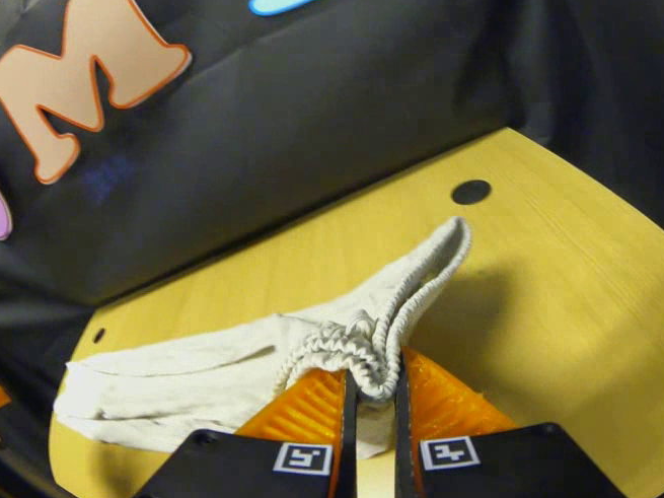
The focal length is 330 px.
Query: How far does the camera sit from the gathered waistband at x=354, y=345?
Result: 13.0 centimeters.
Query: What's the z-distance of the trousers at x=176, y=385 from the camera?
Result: 35.2 centimeters.
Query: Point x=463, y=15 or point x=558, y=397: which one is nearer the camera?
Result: Point x=558, y=397.
